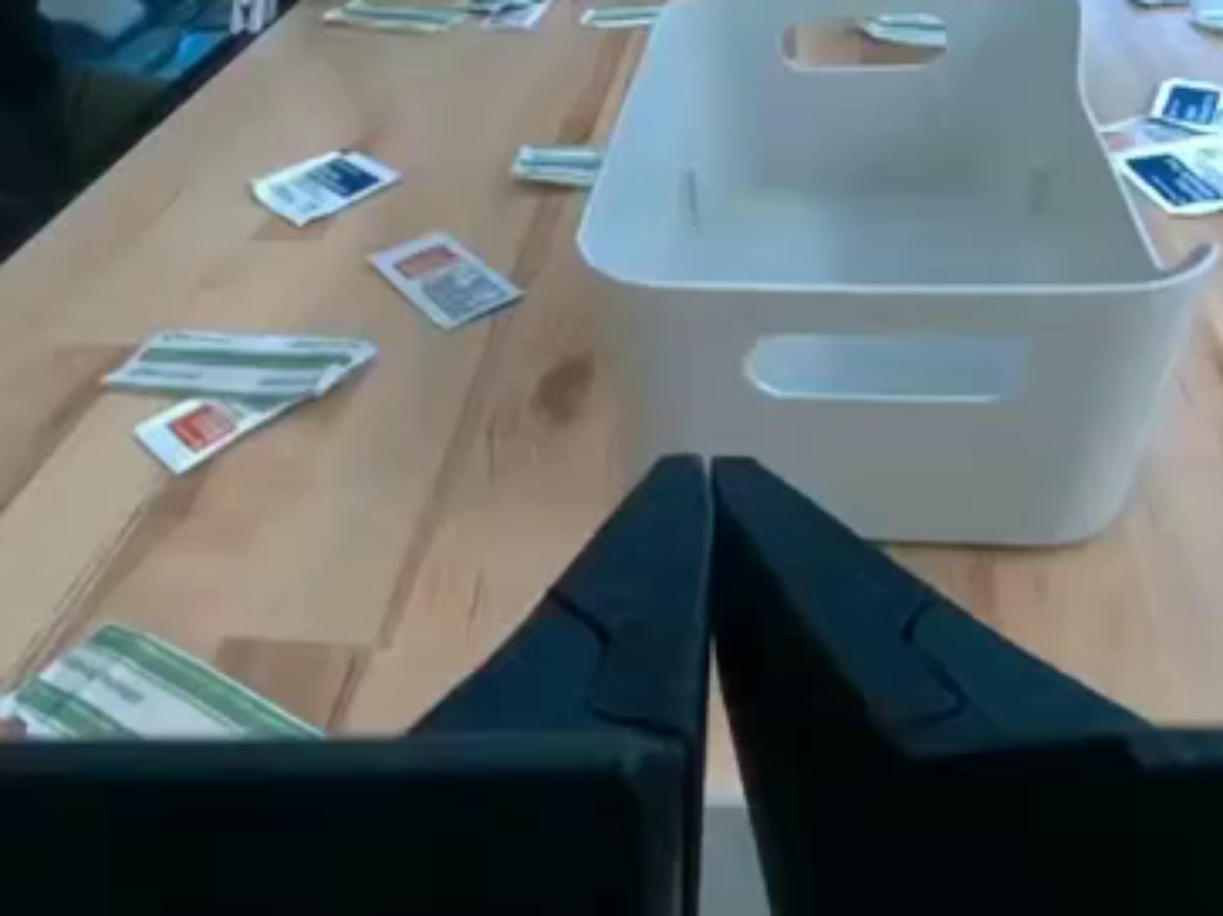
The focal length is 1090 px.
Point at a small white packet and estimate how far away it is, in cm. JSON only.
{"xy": [329, 184], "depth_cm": 47.1}
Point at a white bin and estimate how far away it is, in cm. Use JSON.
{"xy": [900, 312], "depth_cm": 22.8}
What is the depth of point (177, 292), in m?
0.41
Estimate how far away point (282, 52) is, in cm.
62.1
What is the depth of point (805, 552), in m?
0.08
